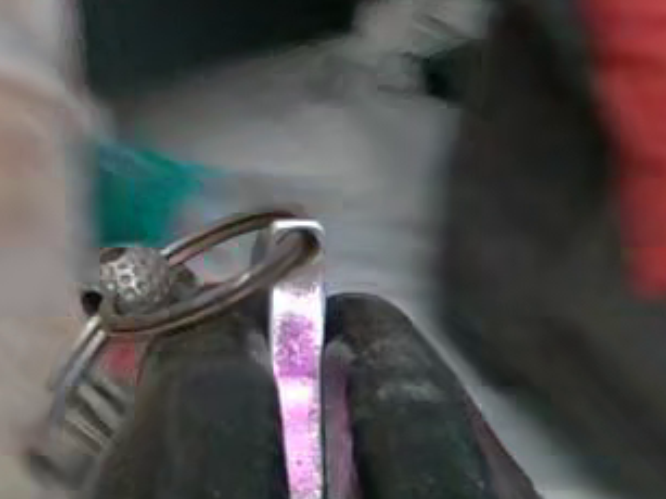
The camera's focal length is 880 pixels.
Depth estimate for pixel x=85, y=372, please. Measure in millimetres. Answer: approximately 84 mm
Depth estimate for pixel x=16, y=11, please. Measure in millimetres. Answer: approximately 322 mm
Depth estimate for pixel x=604, y=391, please. Measure in millimetres. Answer: approximately 902 mm
Depth estimate for pixel x=612, y=83, please. Measure in millimetres. Answer: approximately 809 mm
Depth estimate for pixel x=456, y=482, please. Measure in millimetres. Answer: approximately 64 mm
